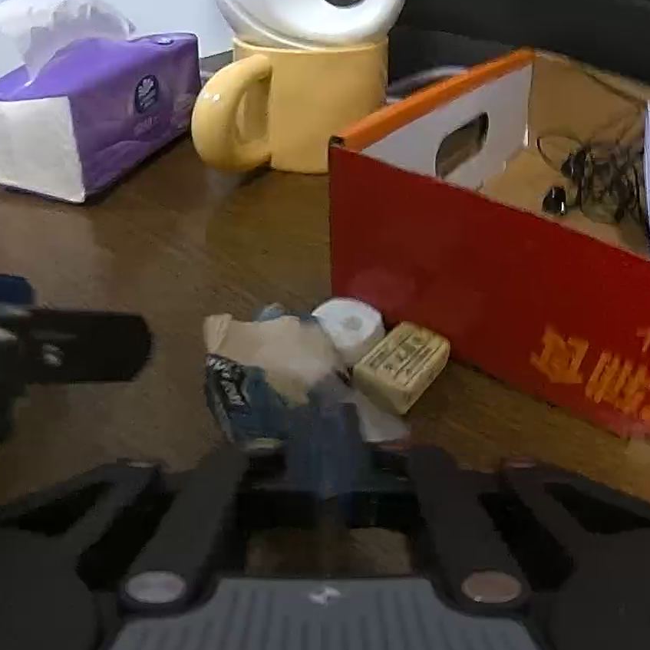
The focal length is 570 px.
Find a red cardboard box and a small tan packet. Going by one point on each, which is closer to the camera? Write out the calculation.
Red cardboard box: at (556, 315), depth ≈ 17.0 cm
Small tan packet: at (400, 365), depth ≈ 19.1 cm
Compare the depths: 17.0 < 19.1
Answer: red cardboard box
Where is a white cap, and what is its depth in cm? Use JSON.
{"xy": [349, 323], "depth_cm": 21.4}
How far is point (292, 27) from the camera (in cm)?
29.2
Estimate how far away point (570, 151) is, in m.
0.351
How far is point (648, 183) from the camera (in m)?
0.220
